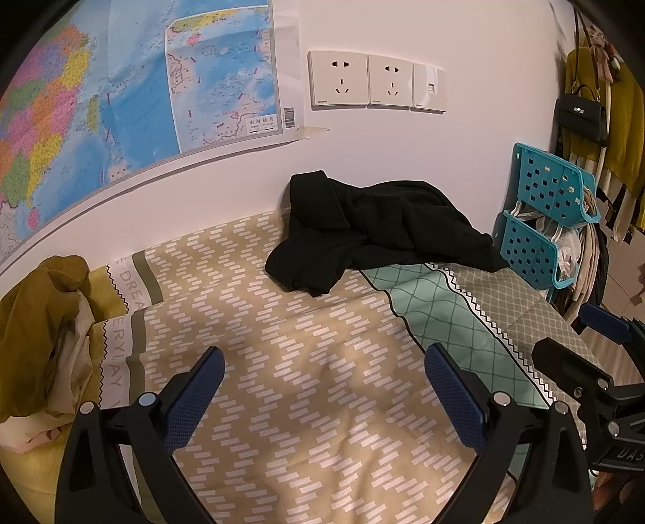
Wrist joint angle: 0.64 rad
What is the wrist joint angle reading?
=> The wrist joint angle is 0.64 rad.
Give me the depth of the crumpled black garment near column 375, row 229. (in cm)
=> ~27.8 centimetres.
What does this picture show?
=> Robot grippers reach over a bed with patterned bedding and crumpled clothes on it, beside a white wall with a map and power sockets.
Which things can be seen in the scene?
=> Bed, crumpled clothes, map, wall sockets, blue baskets, black handbag, grippers
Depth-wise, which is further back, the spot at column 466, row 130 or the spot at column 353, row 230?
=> The spot at column 466, row 130.
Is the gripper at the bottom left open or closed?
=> Open
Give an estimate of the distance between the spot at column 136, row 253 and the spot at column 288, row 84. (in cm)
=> ~32.4 centimetres.
